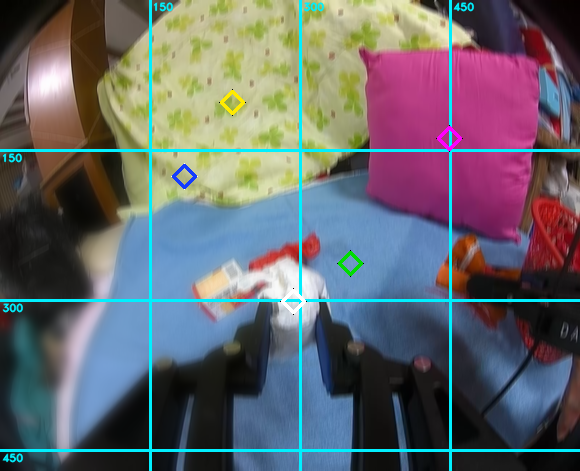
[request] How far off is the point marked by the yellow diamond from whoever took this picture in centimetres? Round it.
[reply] 74 cm
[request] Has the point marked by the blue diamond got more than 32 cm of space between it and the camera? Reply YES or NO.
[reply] YES
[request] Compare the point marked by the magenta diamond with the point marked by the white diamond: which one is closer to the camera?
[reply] The point marked by the white diamond
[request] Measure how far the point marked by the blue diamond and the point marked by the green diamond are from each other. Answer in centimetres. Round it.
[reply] 68 cm
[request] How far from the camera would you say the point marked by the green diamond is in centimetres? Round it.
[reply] 34 cm
